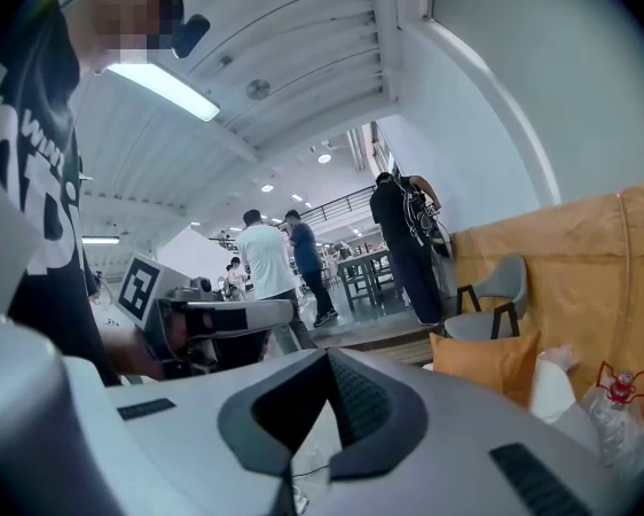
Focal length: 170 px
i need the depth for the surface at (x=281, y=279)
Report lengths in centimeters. 153.0 centimeters
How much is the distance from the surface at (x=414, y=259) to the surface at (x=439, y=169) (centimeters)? 94.8 centimeters
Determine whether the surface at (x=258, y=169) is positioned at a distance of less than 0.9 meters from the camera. nope
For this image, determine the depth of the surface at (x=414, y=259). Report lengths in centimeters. 148.7 centimeters
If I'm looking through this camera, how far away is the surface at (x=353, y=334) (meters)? 1.863 meters
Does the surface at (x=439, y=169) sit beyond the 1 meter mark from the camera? yep
